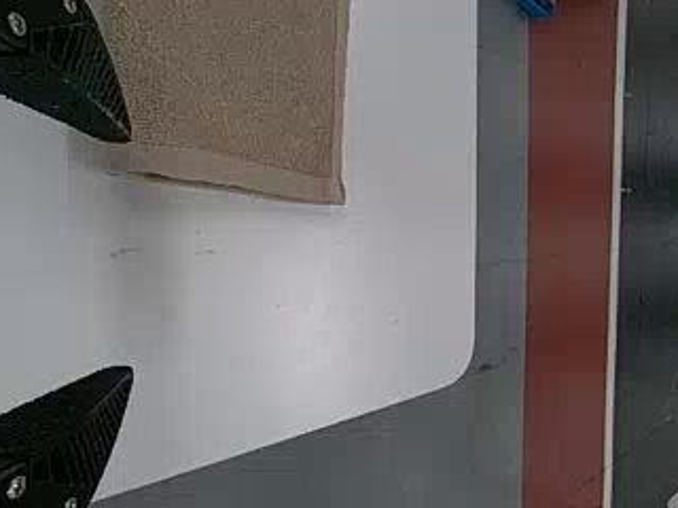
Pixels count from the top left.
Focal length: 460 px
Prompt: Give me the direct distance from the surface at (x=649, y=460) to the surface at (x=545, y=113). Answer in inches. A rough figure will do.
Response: 98in

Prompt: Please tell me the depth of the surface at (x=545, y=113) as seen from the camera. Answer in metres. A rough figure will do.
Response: 2.07m

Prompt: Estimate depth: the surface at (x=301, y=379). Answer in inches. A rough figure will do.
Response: 13in

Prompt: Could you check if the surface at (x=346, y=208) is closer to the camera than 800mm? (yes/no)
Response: yes

